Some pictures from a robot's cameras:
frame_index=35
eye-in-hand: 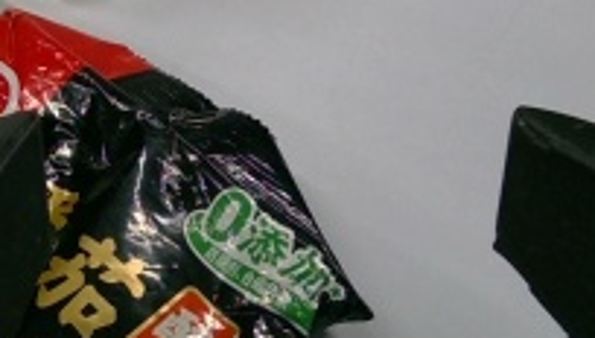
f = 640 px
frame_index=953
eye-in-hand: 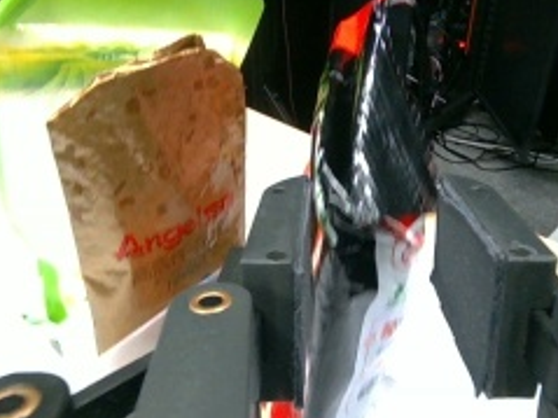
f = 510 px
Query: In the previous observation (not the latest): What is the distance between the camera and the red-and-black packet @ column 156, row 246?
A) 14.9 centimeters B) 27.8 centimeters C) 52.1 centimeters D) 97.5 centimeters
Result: A) 14.9 centimeters
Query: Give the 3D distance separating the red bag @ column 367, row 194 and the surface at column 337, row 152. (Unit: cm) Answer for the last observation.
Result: 1.0 centimeters
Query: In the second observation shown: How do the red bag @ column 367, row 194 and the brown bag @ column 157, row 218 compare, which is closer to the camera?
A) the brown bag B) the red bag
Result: B) the red bag
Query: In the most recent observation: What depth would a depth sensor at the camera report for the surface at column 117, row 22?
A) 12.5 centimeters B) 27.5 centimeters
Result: B) 27.5 centimeters
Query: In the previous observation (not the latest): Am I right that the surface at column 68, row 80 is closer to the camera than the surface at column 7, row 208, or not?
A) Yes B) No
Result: B) No
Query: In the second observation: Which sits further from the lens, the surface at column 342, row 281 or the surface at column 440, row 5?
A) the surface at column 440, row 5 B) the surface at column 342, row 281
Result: A) the surface at column 440, row 5
